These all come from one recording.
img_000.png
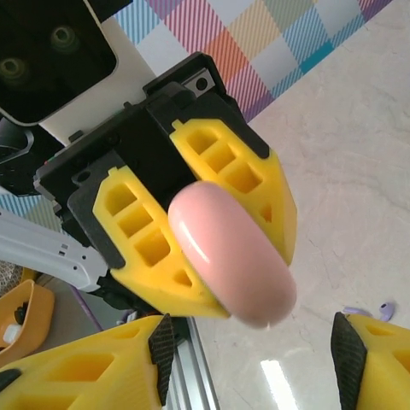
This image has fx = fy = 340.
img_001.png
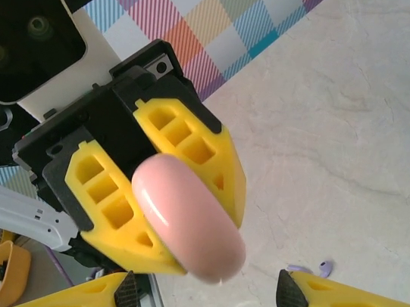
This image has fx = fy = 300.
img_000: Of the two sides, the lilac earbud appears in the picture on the right.
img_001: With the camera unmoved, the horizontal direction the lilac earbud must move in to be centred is left.
